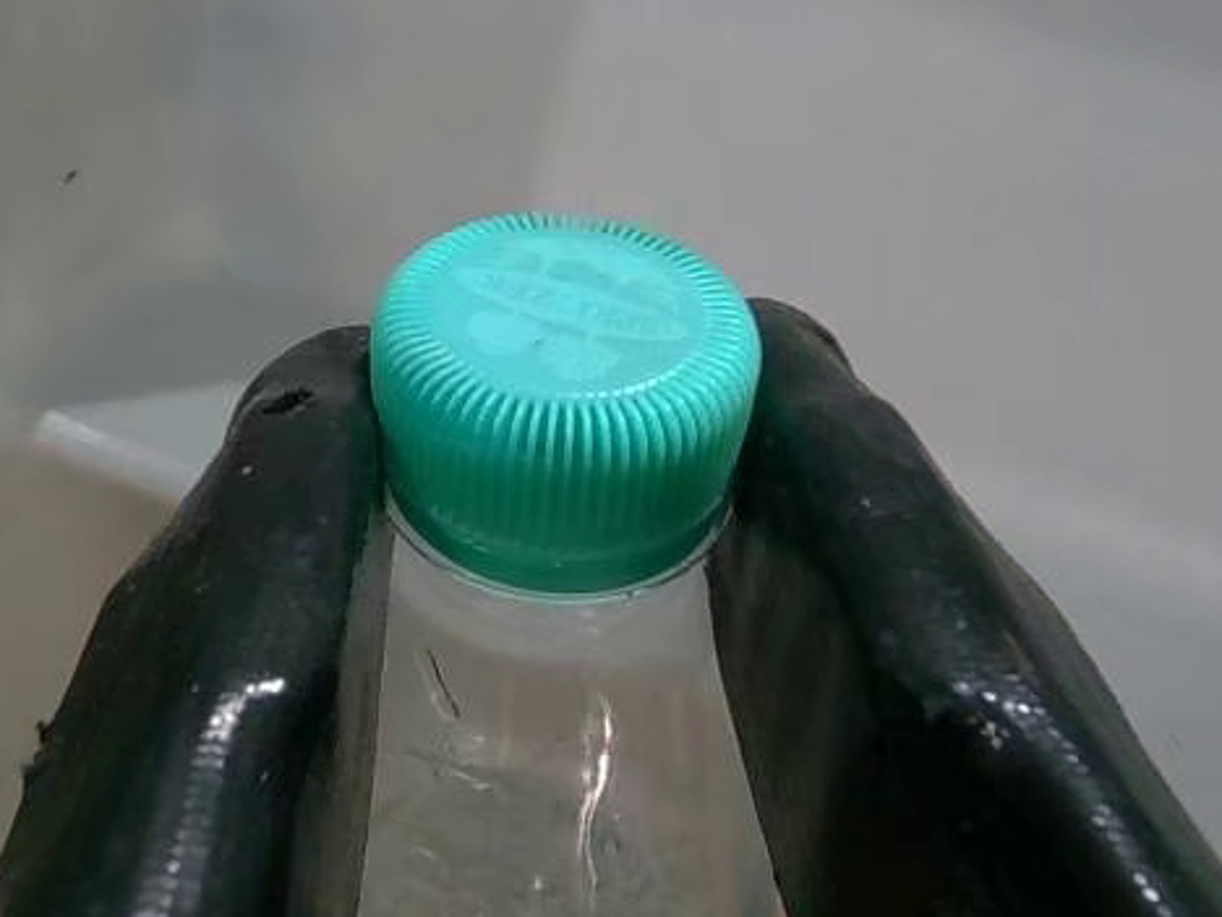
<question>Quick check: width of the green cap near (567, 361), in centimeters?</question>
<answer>2.8 cm, roughly.</answer>
